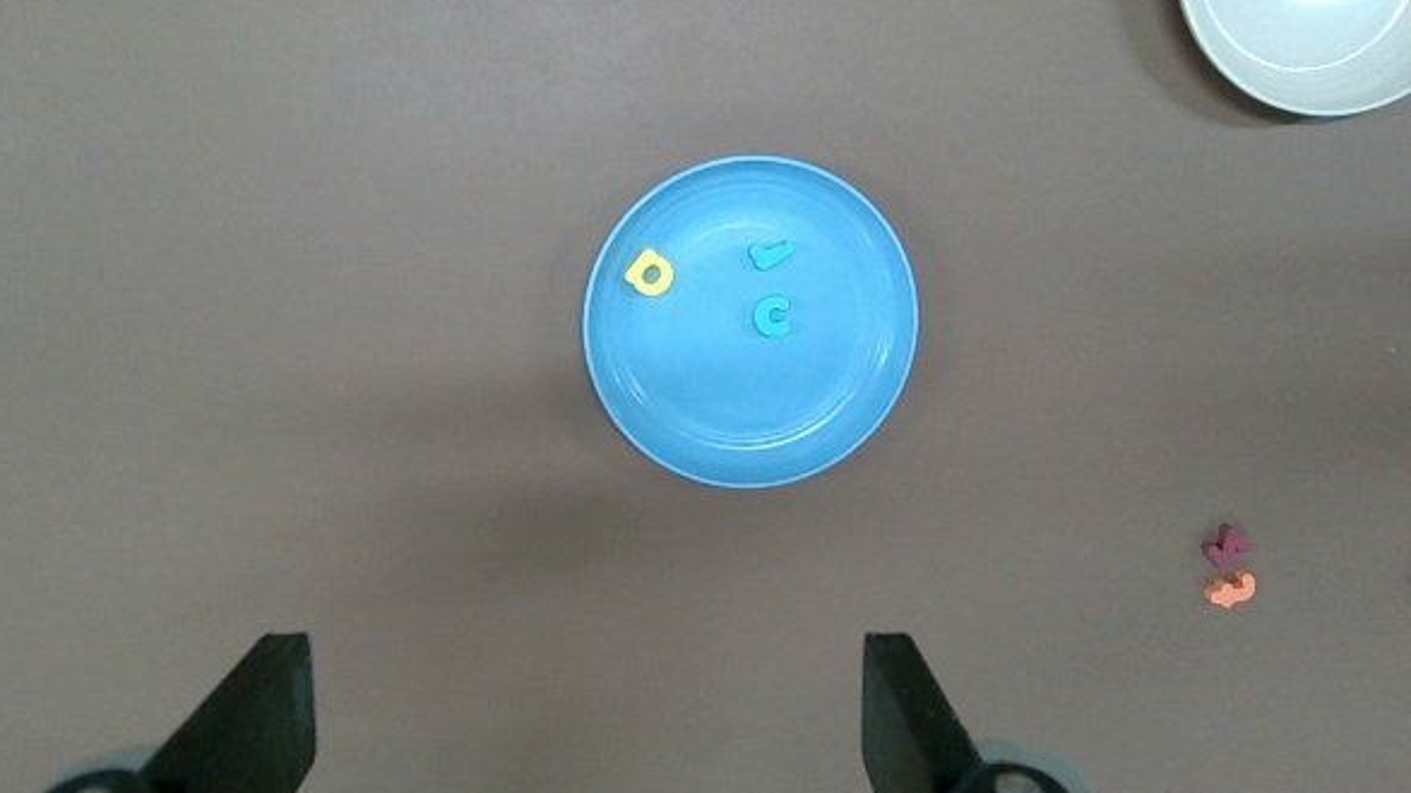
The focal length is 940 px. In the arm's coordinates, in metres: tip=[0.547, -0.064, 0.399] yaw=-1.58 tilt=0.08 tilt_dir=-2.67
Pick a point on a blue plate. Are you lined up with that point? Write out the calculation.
Blue plate: pixel (751, 308)
Where the gripper would land: (607, 302)
Gap right in the image ≈ 0.086 m
Gap up in the image ≈ -0.008 m
Image right, in the arm's axes = (cos(yaw), sin(yaw)) = (cos(-1.58), sin(-1.58)) = (-0.009, -1.000)
Image up, in the arm's axes = (-sin(yaw), cos(yaw)) = (1.000, -0.009)
Move = gap right × image right + gap up × image up = 0.086 × (-0.009, -1.000) + (-0.008) × (1.000, -0.009) = (-0.009, -0.086) m
New position = tip + move = (0.547, -0.064) + (-0.009, -0.086) = (0.538, -0.150) m
Length of the move = √((-0.009)² + (-0.086)²) = 0.086 m
Lined up (within 0.02 m)? 0.086 ≥ 0.02, so no
